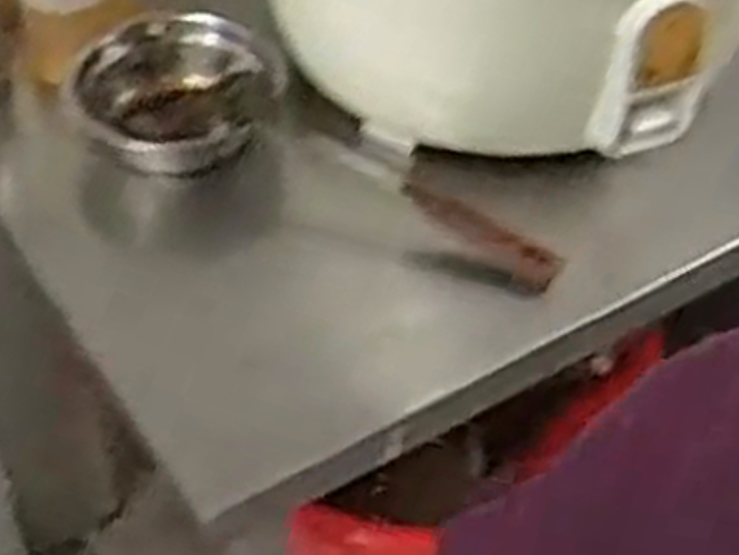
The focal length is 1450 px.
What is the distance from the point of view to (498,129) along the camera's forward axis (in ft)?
3.358

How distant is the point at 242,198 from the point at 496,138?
0.603 ft

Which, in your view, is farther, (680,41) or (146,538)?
(146,538)

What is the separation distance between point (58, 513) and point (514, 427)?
2.334ft

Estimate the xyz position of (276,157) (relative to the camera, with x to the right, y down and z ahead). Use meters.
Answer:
(-0.066, -0.085, 1.024)

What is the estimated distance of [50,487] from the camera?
1.479 metres

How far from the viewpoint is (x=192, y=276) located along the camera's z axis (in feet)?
3.355

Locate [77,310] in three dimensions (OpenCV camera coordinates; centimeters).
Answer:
(-20.2, 2.4, 99.3)

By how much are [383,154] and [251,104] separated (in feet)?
0.340

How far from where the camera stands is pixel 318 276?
1027mm

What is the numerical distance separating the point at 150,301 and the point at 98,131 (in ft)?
0.416

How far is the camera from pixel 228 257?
3.404 feet

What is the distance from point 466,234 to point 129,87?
10.63 inches

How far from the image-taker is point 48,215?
1.025m

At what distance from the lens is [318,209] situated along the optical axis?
1.051 metres

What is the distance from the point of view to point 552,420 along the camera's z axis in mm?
975

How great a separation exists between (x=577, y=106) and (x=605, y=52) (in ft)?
0.168

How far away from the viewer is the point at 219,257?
1038mm

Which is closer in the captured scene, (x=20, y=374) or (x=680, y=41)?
(x=680, y=41)

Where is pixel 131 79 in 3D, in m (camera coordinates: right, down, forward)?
(-0.175, -0.146, 1.053)
